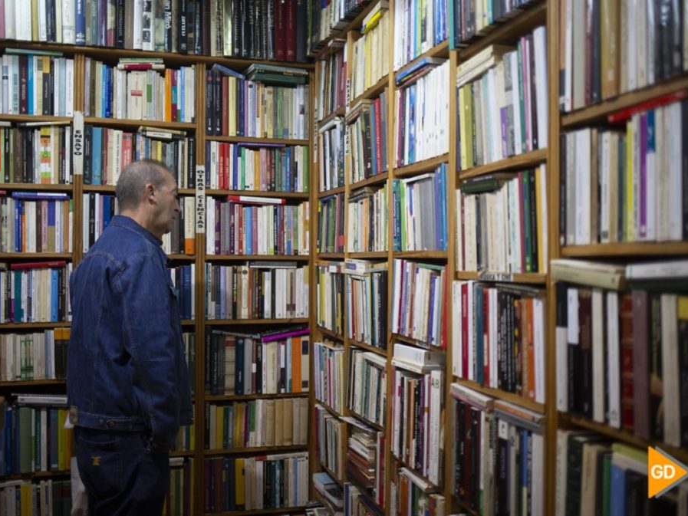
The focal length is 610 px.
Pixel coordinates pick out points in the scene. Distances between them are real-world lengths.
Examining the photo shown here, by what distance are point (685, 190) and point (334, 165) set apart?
2066mm

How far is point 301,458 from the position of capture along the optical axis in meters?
3.27

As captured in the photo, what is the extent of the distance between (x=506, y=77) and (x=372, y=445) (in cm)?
150

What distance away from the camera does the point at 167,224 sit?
2.36 meters

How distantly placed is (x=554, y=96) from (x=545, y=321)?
50 cm

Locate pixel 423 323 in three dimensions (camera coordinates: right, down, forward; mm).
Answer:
(257, 215, 1990)

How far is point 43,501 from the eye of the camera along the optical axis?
2.90m

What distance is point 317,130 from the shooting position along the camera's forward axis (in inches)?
128

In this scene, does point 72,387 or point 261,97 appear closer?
point 72,387

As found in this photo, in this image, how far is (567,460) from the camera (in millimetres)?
1302

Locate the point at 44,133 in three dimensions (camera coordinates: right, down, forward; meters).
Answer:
(-1.46, -0.61, 2.94)

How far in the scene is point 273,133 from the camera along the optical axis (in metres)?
3.28

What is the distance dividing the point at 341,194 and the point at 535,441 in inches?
66.8

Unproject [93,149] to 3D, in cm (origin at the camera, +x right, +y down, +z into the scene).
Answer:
(-123, -54, 298)

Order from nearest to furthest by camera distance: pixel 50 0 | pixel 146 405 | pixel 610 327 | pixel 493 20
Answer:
1. pixel 610 327
2. pixel 493 20
3. pixel 146 405
4. pixel 50 0

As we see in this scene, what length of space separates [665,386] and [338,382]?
1881 millimetres

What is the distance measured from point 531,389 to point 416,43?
1.22 meters

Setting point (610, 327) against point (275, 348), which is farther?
point (275, 348)

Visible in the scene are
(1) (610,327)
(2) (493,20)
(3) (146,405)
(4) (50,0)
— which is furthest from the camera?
(4) (50,0)

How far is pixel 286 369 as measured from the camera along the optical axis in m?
3.28

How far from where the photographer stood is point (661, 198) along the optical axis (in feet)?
3.52

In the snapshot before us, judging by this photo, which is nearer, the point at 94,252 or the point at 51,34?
the point at 94,252

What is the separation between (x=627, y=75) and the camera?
115 centimetres
